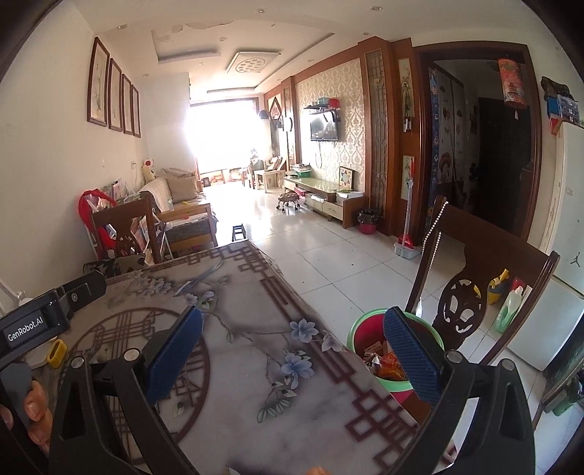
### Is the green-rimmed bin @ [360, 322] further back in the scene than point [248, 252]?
no

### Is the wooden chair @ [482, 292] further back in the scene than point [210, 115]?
no

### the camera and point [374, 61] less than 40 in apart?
no

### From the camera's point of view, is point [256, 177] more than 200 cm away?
yes

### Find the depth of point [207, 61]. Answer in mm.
It's 2197 mm away.

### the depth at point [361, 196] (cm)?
About 269.7 cm from the camera.

